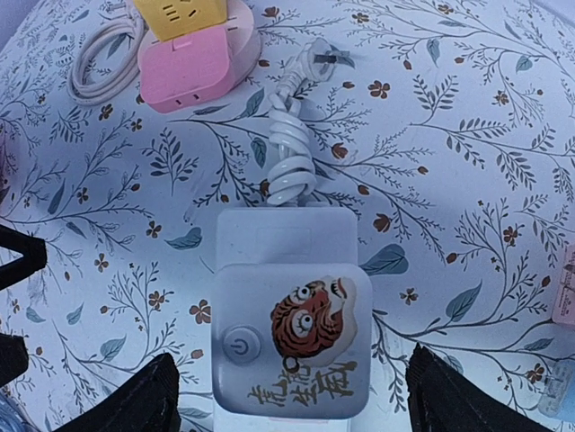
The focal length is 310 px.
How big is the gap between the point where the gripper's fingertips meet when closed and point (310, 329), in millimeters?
16

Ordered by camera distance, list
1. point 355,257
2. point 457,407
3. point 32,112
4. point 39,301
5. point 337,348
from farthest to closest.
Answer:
1. point 32,112
2. point 39,301
3. point 355,257
4. point 337,348
5. point 457,407

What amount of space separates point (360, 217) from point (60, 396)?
0.959 ft

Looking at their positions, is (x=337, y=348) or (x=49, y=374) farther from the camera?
(x=49, y=374)

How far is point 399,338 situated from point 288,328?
109mm

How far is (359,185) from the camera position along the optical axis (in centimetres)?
19.5

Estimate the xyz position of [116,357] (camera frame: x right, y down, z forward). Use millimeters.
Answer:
(-129, 107, 187)

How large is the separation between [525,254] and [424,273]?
8.2 centimetres

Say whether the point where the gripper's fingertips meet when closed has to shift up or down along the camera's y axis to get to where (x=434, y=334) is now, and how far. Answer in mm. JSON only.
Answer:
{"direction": "down", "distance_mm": 23}

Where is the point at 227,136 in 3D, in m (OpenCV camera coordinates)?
(-0.044, -0.056, 0.213)

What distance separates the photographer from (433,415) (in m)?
0.075

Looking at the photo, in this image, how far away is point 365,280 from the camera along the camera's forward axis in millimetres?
98

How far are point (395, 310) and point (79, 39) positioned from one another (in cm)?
43.4

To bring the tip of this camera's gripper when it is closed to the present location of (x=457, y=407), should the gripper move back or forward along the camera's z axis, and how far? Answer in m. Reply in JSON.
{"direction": "back", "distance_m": 0.033}

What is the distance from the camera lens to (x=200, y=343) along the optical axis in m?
0.184

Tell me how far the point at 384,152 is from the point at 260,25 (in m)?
0.158

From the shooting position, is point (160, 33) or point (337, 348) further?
point (160, 33)

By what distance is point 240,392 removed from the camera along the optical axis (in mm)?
93

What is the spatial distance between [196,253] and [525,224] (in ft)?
0.766

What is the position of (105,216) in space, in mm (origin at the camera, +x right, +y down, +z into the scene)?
(-144, 2, 212)

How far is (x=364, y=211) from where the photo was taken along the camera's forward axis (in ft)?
0.628

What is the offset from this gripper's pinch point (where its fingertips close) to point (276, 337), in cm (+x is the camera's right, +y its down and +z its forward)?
(-0.6, -1.2, 0.3)

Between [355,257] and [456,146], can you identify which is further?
[456,146]

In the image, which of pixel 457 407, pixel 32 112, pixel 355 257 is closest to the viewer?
pixel 457 407

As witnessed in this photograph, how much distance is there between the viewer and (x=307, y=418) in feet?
0.293

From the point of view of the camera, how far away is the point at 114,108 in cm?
23.5

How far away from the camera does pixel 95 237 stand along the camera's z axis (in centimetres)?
21.0
